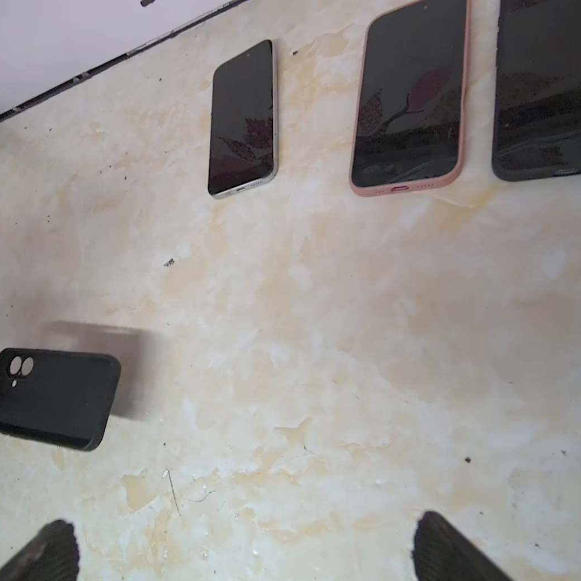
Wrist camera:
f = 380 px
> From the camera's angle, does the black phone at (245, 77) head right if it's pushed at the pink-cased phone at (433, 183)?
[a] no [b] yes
b
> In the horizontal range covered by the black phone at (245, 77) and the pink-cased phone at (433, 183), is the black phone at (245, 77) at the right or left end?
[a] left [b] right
a
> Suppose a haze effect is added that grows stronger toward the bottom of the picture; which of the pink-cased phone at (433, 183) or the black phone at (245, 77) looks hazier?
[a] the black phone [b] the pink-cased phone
b
